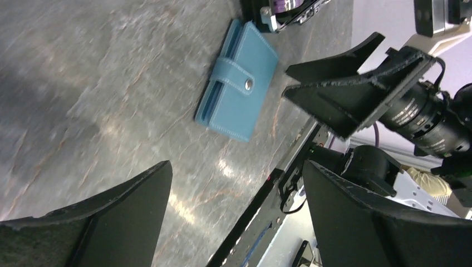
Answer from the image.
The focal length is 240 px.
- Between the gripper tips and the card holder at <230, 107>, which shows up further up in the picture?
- The card holder at <230, 107> is further up in the picture.
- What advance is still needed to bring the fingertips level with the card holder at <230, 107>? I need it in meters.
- Estimated 0.084 meters.
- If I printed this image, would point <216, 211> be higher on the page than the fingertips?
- No.
